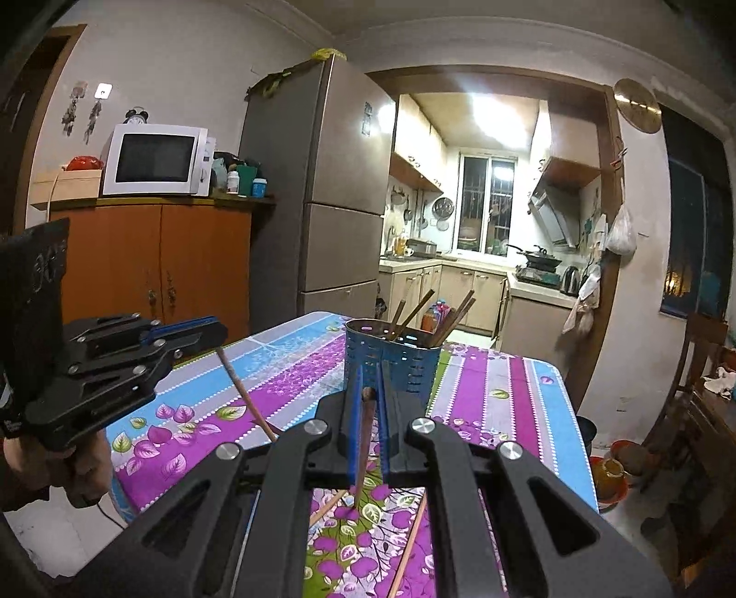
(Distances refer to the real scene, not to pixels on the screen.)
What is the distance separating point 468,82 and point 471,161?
218.8cm

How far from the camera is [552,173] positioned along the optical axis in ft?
5.191

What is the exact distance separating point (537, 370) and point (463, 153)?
3.502 m

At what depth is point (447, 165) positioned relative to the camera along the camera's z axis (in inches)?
131.23

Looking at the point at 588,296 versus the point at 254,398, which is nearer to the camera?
the point at 254,398

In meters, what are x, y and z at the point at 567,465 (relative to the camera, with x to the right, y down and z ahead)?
(0.302, 0.246, 0.298)

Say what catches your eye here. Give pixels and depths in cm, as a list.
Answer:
- holder [405, 364]: 38.5 cm
- fridge [341, 193]: 112.2 cm
- orange cabinet [157, 262]: 73.1 cm

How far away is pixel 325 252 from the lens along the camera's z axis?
1131 millimetres

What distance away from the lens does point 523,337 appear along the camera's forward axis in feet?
5.197

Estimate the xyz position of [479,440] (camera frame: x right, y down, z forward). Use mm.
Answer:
(170, 212, 378)

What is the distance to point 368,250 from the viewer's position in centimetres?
139.0

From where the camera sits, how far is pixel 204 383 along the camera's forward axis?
449mm

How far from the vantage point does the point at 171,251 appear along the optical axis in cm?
77.2

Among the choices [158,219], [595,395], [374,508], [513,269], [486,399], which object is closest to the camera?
[374,508]

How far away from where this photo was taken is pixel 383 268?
1967 mm

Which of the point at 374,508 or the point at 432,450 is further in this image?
the point at 374,508

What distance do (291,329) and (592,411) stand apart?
1.658 metres

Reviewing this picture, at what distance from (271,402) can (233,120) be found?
4.770 ft
